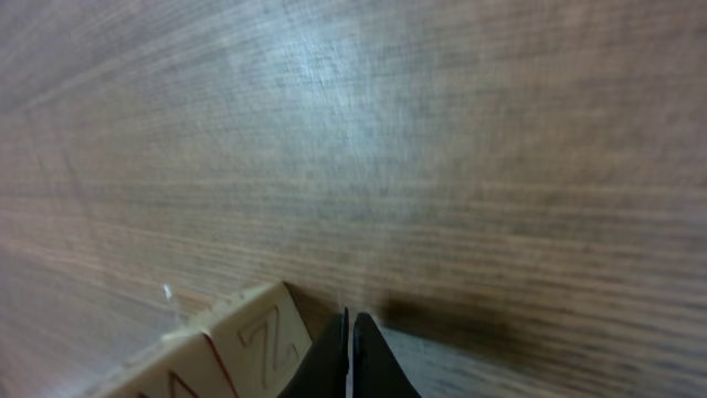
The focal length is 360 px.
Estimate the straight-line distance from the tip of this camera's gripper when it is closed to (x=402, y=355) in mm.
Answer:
19

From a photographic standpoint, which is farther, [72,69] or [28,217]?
[28,217]

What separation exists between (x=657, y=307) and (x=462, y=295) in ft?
0.120

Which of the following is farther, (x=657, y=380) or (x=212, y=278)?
(x=212, y=278)

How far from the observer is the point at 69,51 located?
15.5 cm

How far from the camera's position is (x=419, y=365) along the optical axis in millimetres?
99

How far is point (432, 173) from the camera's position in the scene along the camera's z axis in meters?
0.083

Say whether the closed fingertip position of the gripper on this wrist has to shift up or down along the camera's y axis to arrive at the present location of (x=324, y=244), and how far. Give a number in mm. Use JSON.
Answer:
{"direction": "up", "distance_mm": 21}

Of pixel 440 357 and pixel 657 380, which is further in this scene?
pixel 440 357

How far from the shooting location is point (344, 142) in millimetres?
93

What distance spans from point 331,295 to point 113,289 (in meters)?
0.154

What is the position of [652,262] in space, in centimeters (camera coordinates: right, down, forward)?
(5.5, 1.2, 6.5)

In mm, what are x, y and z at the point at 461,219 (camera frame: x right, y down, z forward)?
(25, 5, 82)

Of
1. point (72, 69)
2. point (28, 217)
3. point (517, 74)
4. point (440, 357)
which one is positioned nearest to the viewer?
point (517, 74)

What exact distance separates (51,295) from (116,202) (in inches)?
6.24

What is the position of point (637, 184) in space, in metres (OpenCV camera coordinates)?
(0.051, -0.002, 0.063)

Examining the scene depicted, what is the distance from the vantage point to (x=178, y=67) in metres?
0.120

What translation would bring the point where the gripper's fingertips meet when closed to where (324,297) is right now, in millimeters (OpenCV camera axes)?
(-8, -4, 17)

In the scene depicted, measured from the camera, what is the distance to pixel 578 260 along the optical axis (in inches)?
2.80

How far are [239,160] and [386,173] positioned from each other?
52 mm

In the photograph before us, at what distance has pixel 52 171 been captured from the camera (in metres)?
0.199

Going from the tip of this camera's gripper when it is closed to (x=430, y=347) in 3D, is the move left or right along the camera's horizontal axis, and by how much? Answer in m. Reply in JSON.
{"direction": "right", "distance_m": 0.022}

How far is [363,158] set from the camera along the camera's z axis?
9.1 centimetres

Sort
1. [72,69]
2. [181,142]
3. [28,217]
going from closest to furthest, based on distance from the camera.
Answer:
[181,142], [72,69], [28,217]

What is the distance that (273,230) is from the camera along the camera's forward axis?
0.116m
